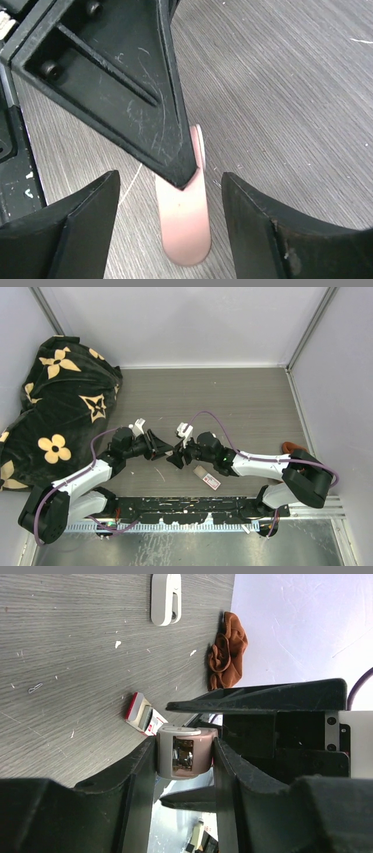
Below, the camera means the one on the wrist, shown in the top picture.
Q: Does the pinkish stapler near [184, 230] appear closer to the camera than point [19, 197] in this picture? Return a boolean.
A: true
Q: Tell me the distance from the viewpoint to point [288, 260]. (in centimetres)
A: 6.6 cm
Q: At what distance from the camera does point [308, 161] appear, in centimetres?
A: 24.8 cm
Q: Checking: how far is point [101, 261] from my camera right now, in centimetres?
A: 11.5 cm
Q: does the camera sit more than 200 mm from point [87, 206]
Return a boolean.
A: false
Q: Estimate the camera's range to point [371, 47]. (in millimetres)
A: 278 mm
